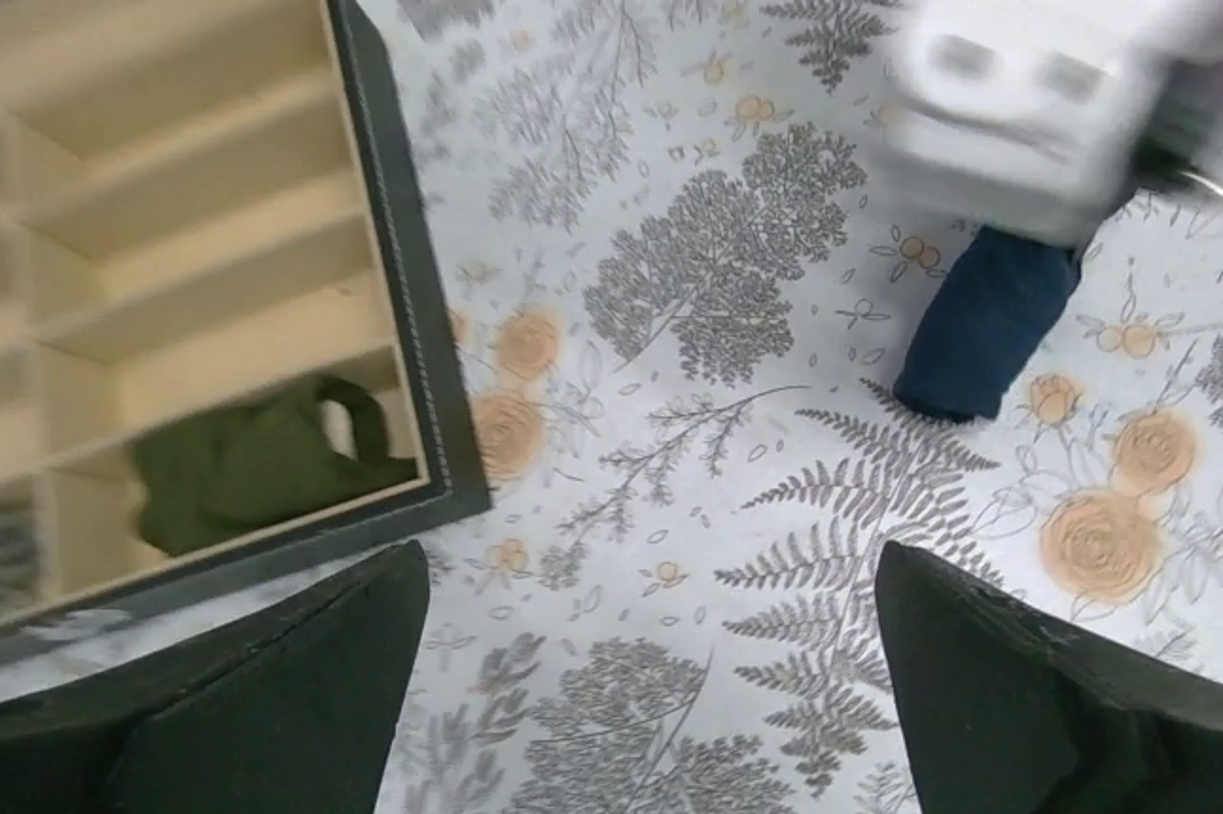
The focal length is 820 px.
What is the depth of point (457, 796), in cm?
32.2
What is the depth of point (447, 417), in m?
0.320
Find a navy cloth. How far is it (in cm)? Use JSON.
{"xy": [1011, 279], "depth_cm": 29.0}
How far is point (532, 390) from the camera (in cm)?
34.8
